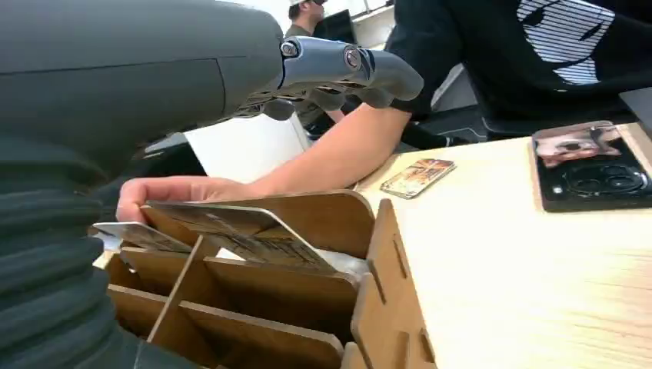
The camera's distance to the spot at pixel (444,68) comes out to 0.513 m.
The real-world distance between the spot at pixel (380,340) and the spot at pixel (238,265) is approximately 0.074 m.
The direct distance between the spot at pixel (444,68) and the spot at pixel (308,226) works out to 0.445 m.
